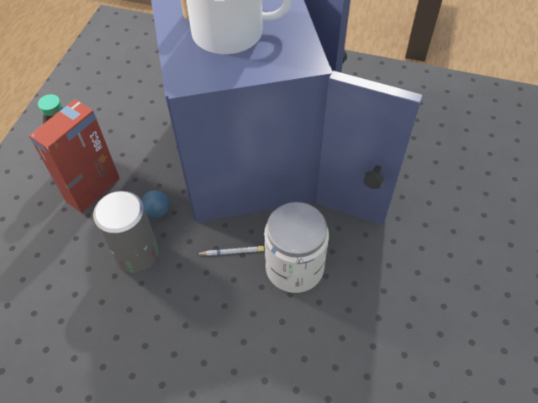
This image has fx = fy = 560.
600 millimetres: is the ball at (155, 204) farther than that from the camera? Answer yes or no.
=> yes
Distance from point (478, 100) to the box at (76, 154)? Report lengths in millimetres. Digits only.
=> 696
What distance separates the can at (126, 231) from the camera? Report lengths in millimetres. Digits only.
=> 732
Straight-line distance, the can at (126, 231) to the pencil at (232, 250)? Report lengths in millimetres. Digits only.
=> 172
